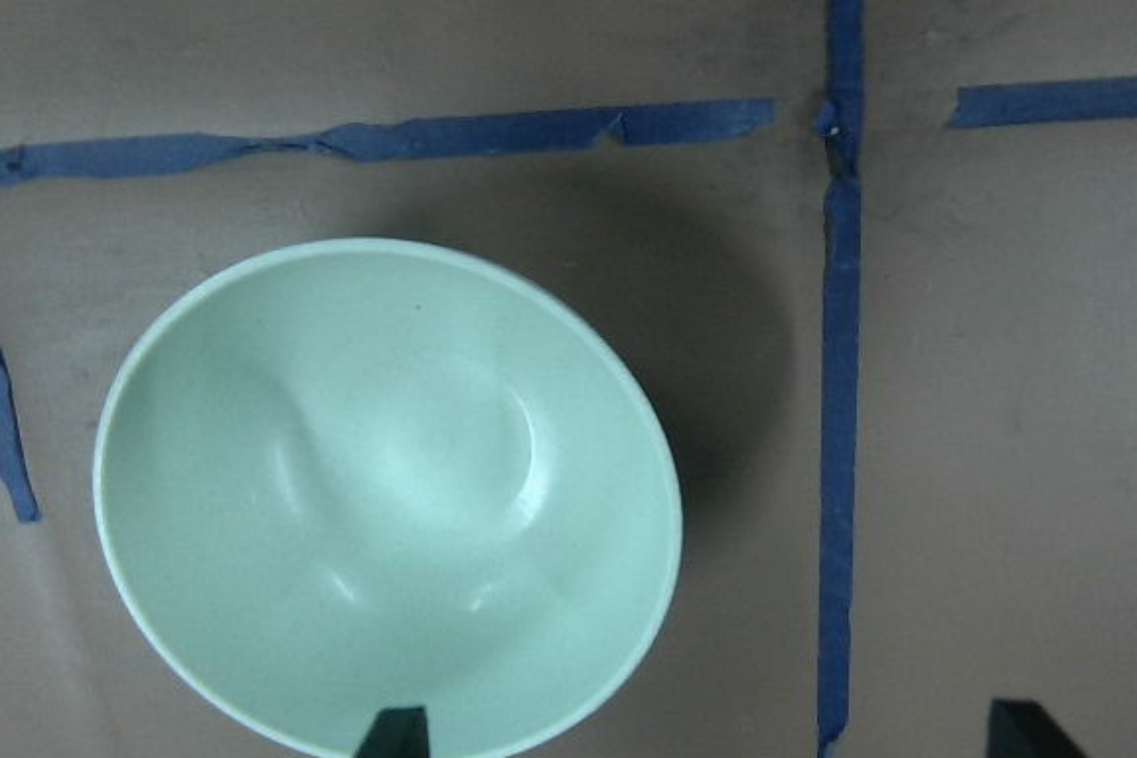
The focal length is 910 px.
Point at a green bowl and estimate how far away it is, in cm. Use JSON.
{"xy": [383, 482], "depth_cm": 26.2}
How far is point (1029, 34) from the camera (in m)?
0.226
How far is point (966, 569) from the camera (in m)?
0.275
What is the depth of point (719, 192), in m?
0.238
